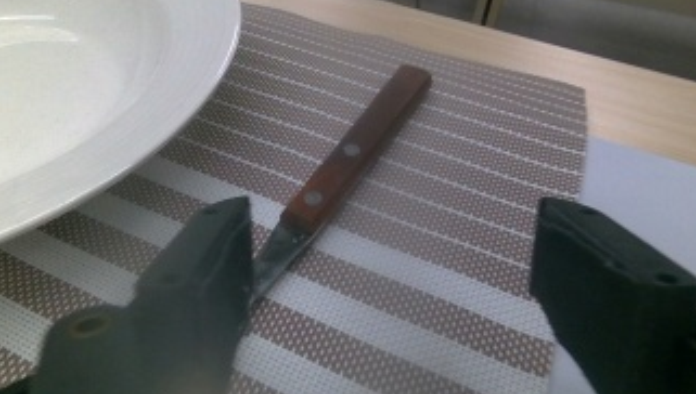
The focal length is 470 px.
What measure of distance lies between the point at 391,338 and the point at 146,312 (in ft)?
0.275

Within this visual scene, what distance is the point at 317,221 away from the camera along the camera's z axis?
0.154 metres

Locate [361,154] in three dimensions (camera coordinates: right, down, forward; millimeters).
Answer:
(5, -15, 170)

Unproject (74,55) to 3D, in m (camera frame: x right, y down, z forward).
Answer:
(-0.119, -0.062, 0.206)

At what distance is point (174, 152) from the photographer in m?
0.179

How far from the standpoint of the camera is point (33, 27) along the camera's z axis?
0.219 meters

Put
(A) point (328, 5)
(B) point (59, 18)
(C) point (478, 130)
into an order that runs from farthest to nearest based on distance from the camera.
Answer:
(A) point (328, 5) > (B) point (59, 18) > (C) point (478, 130)

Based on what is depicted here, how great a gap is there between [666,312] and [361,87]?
0.160 metres

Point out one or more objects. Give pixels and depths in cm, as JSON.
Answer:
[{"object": "brown wooden handle", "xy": [358, 146], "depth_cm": 17.2}]

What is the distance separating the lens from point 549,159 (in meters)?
0.185

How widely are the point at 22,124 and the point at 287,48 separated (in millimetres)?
114

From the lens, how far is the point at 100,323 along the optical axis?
0.208ft

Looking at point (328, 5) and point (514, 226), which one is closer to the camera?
point (514, 226)

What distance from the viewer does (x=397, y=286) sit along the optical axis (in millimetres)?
145

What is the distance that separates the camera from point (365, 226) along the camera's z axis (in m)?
0.160

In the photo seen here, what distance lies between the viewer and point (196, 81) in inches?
6.03

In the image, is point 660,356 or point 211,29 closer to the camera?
point 660,356

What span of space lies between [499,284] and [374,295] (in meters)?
0.040
